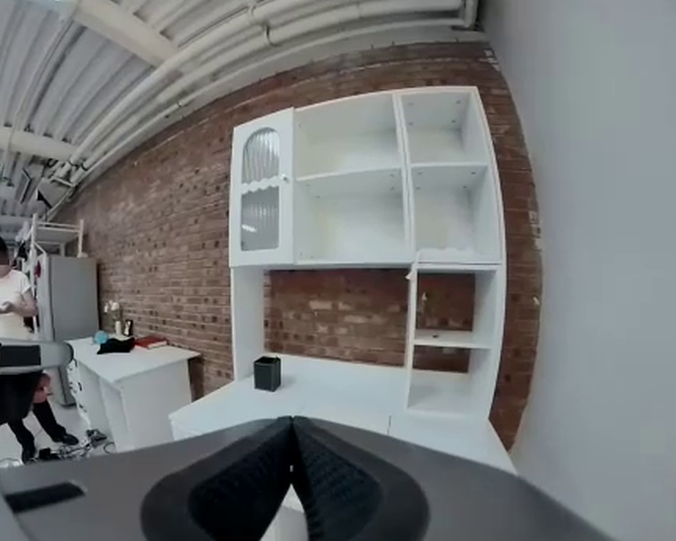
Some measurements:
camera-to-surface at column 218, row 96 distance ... 144 centimetres.
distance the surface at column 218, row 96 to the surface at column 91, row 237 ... 219 centimetres.
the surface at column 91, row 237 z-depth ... 188 centimetres.
